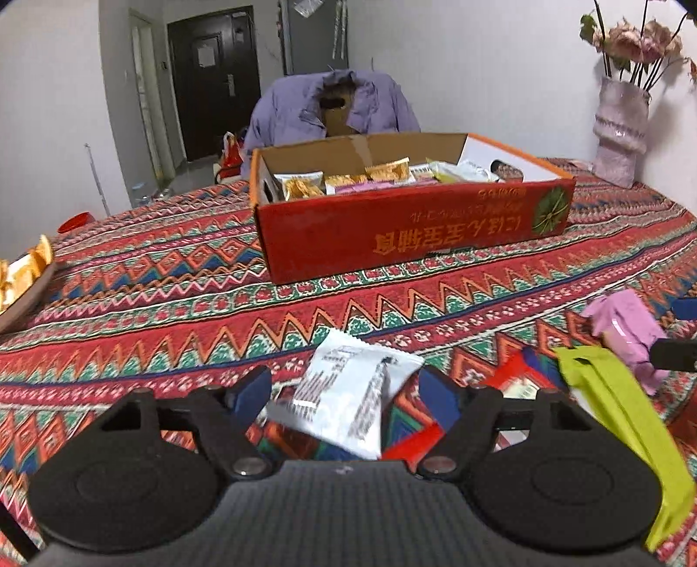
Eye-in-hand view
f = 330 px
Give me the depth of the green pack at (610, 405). Maybe 13 cm.
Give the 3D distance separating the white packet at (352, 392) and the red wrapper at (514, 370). Roughly 9 cm.
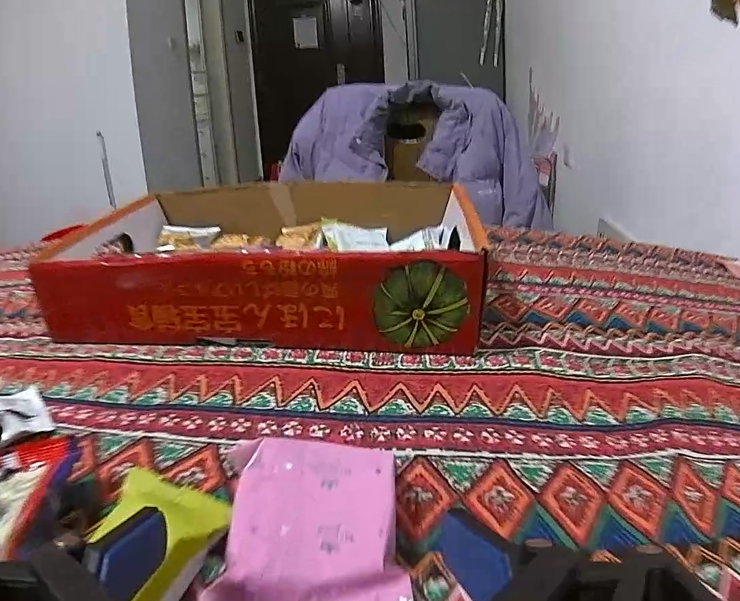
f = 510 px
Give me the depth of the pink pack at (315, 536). Maybe 17 cm.
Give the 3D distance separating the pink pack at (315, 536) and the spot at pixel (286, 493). Roughly 2 cm.
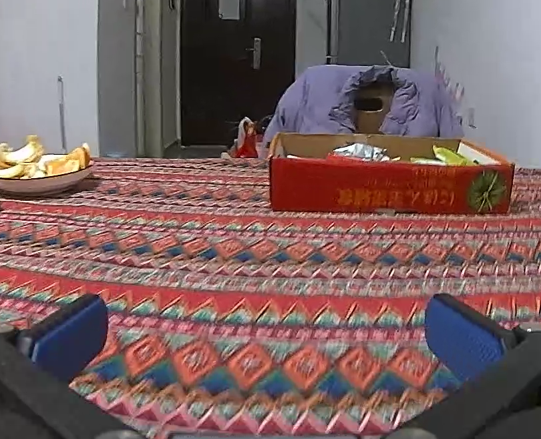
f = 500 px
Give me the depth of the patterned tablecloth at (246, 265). Maybe 47 cm.
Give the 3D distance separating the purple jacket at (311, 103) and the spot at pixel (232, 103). Roughly 360 cm.
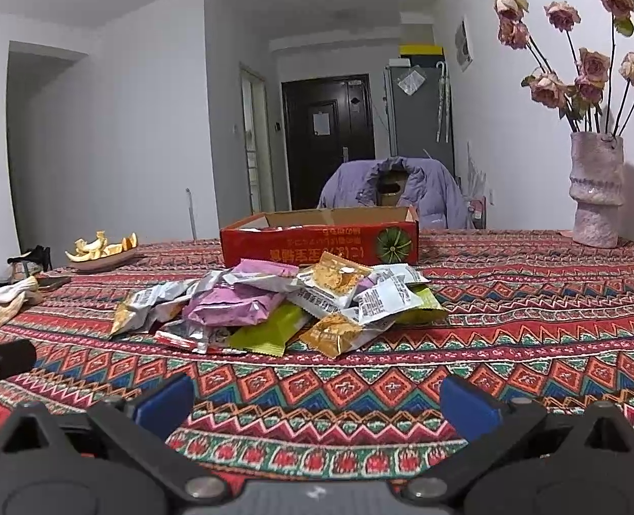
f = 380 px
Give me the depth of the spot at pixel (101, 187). Maybe 319 cm.
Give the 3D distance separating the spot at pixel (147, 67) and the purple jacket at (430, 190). Roughly 282 cm.
